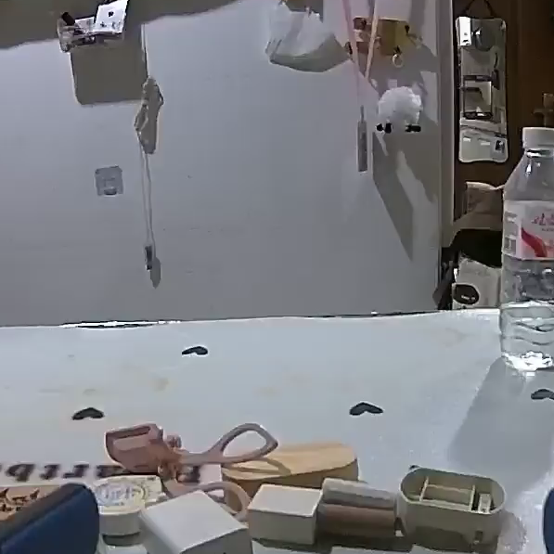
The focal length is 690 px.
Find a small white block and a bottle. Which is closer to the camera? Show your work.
Small white block: pixel (283, 514), depth ≈ 38.5 cm
Bottle: pixel (535, 195), depth ≈ 61.0 cm
Comparison: 38.5 < 61.0
Closer to the camera: small white block
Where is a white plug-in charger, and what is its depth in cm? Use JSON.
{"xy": [200, 547], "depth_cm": 34.2}
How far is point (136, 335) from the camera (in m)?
0.77
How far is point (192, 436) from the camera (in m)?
0.53
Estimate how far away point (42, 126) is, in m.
1.29
